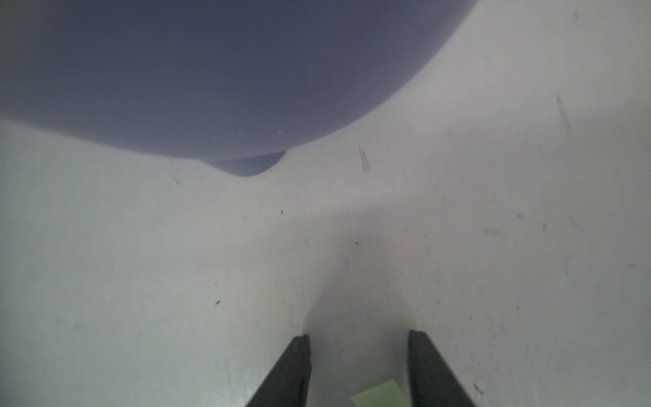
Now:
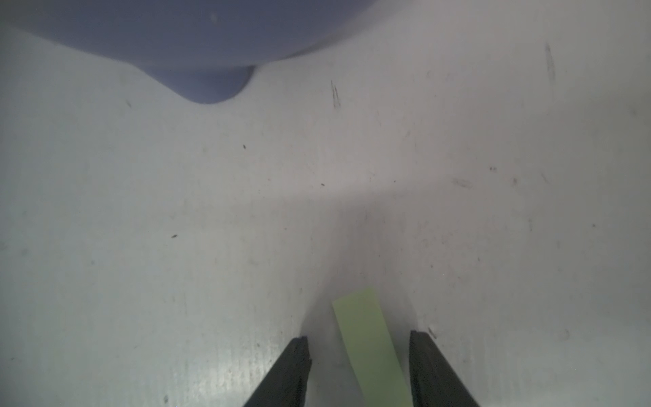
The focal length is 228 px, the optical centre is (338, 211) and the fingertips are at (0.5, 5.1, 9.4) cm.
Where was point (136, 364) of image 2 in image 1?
out of view
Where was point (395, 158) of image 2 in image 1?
[425, 213]
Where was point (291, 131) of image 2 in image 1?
[324, 195]
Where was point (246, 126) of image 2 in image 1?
[282, 192]
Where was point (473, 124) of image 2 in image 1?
[498, 173]
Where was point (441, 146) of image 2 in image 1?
[468, 198]
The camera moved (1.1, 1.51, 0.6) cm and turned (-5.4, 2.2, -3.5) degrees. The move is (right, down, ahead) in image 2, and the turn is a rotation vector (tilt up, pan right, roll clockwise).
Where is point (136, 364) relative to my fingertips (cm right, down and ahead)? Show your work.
In image 1: out of view, so can't triangulate
Depth by eye ≈ 9.4 cm
Right of the camera ≈ -8.4 cm
Down from the camera ≈ 5.9 cm
From the fingertips = (right, down, depth) - fingertips = (-8.4, 5.9, 9.4) - (0.5, 5.1, 9.4) = (-8.9, 0.8, 0.0) cm
Between the fingers? no
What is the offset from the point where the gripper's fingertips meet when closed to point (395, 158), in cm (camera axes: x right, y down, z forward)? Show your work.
In image 1: (425, 213)
Lens distortion: small, but non-square pixels can throw off triangulation
Depth by eye ≈ 10.3 cm
Right of the camera ≈ 2.6 cm
Down from the camera ≈ -2.2 cm
From the fingertips = (right, down, depth) - fingertips = (2.6, -2.2, 10.3) - (0.5, 5.1, 9.4) = (2.1, -7.3, 0.9) cm
Between the fingers? no
